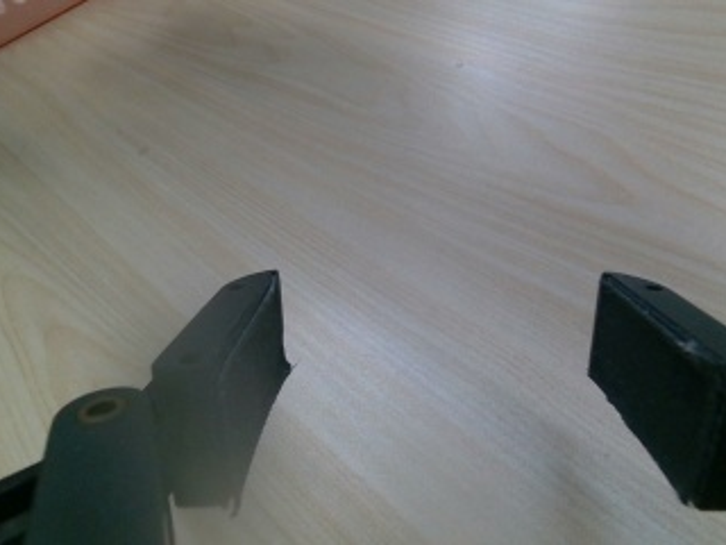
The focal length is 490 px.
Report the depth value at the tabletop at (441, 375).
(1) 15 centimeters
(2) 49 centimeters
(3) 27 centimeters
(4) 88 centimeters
(1) 15 centimeters
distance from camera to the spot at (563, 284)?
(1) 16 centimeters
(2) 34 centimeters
(1) 16 centimeters
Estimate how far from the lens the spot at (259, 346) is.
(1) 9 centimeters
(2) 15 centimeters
(1) 9 centimeters
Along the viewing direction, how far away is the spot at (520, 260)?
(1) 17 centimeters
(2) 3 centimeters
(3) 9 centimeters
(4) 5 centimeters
(1) 17 centimeters
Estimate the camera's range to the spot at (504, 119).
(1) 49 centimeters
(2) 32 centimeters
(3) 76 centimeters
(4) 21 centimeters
(4) 21 centimeters
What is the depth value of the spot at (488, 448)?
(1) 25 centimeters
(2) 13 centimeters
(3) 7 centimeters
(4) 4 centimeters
(2) 13 centimeters
